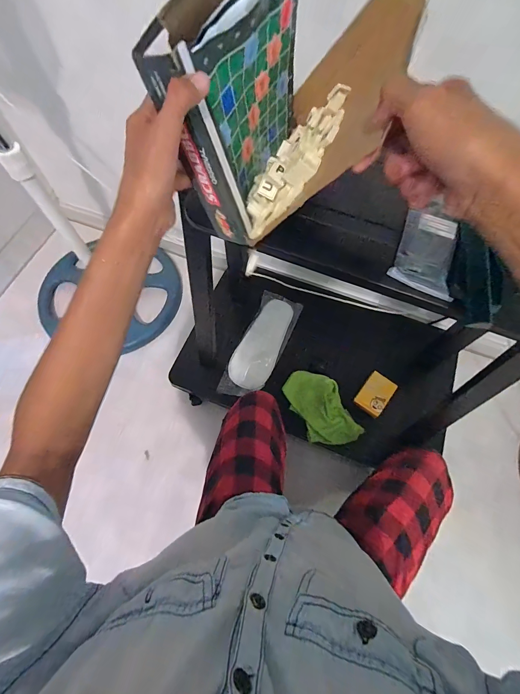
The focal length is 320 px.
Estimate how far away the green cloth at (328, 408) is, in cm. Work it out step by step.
Edge pixels: (297, 371), (342, 445)
Physical span ≈ 20.8 cm
Apparent span = √((342 − 297)² + (445 − 371)²) = 87 px
Depth = focal length × physical span / apparent span = 320 × 20.8 / 87 = 76.5 cm
